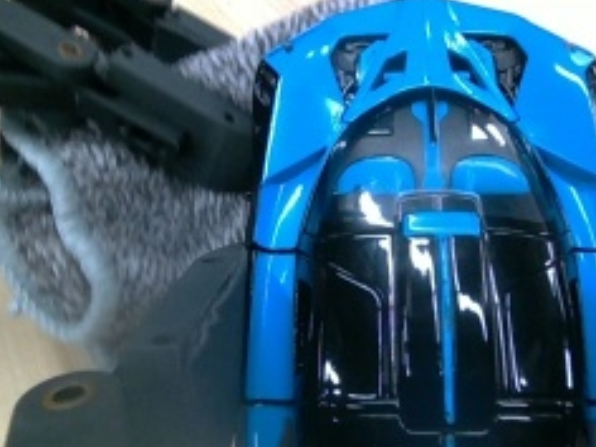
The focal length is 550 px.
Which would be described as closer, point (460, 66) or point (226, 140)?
point (460, 66)

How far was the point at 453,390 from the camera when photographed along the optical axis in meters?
0.075

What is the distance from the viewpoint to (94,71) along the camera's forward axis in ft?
0.413

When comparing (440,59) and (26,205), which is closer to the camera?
(440,59)

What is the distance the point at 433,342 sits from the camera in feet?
0.252

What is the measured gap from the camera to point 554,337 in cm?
7.6

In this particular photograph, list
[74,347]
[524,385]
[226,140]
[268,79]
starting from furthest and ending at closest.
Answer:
[74,347] > [226,140] > [268,79] > [524,385]

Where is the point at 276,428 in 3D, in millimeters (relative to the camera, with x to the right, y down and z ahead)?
(-3, 29, 79)

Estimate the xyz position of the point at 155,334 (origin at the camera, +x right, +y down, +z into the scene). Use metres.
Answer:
(-0.016, 0.013, 0.065)

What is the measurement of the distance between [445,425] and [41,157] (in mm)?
100

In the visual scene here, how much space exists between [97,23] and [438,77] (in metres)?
0.107

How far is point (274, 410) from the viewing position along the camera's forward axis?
79 millimetres

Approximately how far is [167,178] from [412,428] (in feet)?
0.284

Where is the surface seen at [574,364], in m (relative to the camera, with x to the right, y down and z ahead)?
(0.041, 0.021, 0.075)

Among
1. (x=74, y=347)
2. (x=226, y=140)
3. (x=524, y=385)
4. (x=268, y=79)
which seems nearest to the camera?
(x=524, y=385)

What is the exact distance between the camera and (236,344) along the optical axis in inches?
3.09

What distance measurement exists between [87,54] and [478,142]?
86 mm

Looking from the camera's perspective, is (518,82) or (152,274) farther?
(152,274)

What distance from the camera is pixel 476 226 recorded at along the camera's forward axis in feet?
0.258

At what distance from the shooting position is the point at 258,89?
98mm

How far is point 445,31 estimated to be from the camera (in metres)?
0.095

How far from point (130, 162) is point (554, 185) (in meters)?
0.093

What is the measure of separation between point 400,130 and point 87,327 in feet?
0.297
